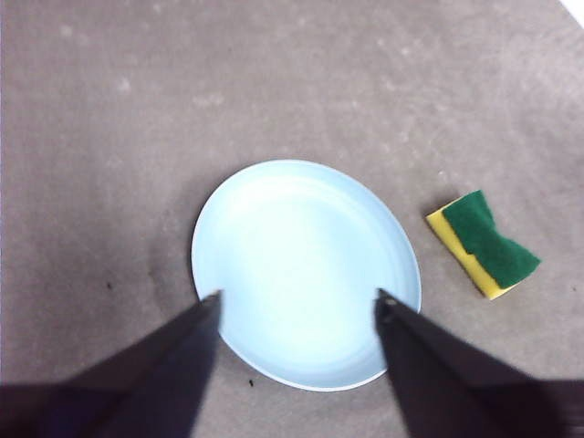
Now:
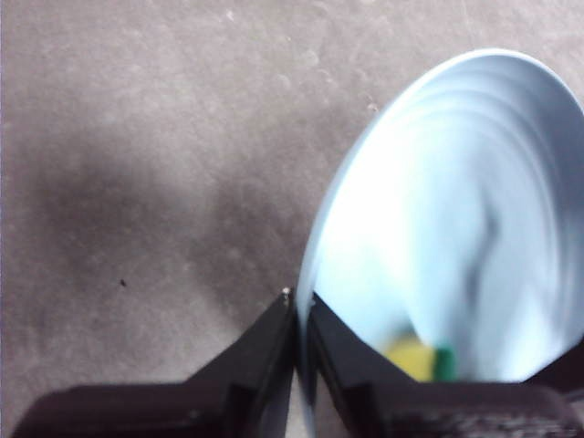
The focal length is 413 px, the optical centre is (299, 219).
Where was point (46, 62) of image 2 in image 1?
[253, 113]
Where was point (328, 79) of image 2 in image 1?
[413, 151]
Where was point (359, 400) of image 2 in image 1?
on the gripper
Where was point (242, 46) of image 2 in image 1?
[361, 123]
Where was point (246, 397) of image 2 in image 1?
on the gripper
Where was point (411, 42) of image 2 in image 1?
[470, 138]
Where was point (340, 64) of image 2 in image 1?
[422, 143]
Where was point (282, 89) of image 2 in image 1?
[384, 152]
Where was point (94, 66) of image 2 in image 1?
[278, 120]
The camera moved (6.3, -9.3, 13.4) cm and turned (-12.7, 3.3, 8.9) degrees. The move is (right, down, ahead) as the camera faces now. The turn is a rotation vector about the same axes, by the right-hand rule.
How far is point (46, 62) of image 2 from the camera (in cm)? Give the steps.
In image 1: (253, 113)
Lens distortion: small
Without the rotation = (253, 113) rotated by (12.7, -3.3, -8.9) degrees = (199, 18)
Shift in x = 199 - 46 = 153 px
Pixels from centre = 199 - 299 = -100 px
Depth = (focal length * move right - pixels from centre * move ahead) / shift = (413 * 6.3 - (-100) * 13.4) / 153 = (2601.9 - (-1340)) / 153 = 3941.9 / 153 = 25.8 cm
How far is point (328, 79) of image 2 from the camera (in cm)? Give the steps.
In image 1: (413, 151)
Lens distortion: small
Without the rotation = (413, 151) rotated by (12.7, -3.3, -8.9) degrees = (375, 37)
Shift in x = 375 - 328 = 47 px
Pixels from centre = 375 - 299 = 76 px
Depth = (focal length * move right - pixels from centre * move ahead) / shift = (413 * 6.3 - 76 * 13.4) / 47 = (2601.9 - 1018.4) / 47 = 1583.5 / 47 = 33.7 cm
